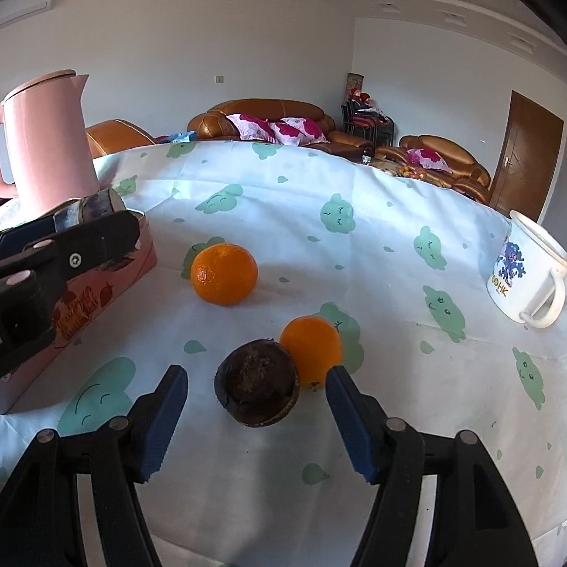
**Question:** In a nearest-first ordering of the larger orange near (223, 272) and the dark brown round fruit near (257, 383) by distance from the camera, would placing the dark brown round fruit near (257, 383) first be correct or wrong?
[A] wrong [B] correct
**Answer:** B

**Question:** If the picture were rotated 270 degrees clockwise, would the small orange near (311, 348) appear above or below the larger orange near (223, 272)?
[A] below [B] above
**Answer:** B

**Question:** Using pixel coordinates with the origin at the top-left corner, does the larger orange near (223, 272) have a smaller x value than the small orange near (311, 348)?
[A] yes [B] no
**Answer:** A

